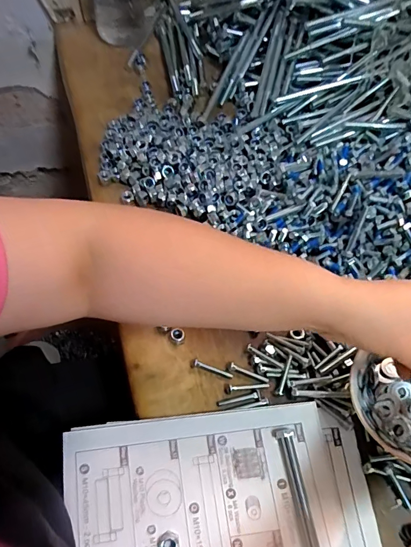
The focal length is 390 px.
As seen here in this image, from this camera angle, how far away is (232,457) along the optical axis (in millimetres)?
334

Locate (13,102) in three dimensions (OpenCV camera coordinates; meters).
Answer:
(-0.353, -0.301, 0.742)

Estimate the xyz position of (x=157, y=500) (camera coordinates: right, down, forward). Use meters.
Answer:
(-0.042, 0.201, 0.309)

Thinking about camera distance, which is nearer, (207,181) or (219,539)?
(219,539)

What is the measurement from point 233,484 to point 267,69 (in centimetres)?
55.0

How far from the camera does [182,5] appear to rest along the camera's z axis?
0.698m

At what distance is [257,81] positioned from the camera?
1.977ft

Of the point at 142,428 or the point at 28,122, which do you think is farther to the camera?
the point at 28,122

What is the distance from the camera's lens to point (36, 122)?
790mm

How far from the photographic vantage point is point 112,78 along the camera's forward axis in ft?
2.031

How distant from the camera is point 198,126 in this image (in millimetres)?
560

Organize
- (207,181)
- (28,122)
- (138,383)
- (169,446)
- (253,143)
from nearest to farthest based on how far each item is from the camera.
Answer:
(169,446) < (138,383) < (207,181) < (253,143) < (28,122)

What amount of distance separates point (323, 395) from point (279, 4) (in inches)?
20.98

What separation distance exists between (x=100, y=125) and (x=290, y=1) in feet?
0.962

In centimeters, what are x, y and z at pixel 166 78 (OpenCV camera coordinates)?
(-6.0, -27.3, 61.4)

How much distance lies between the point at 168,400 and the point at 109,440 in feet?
0.226

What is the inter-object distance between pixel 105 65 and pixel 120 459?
0.571m

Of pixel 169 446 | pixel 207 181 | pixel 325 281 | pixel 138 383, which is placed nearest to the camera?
pixel 325 281

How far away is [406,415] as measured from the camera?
0.337 metres

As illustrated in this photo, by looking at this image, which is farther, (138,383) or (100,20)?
(100,20)

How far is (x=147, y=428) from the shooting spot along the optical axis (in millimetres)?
336

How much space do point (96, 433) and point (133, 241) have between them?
0.628 feet

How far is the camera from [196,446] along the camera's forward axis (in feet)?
1.097
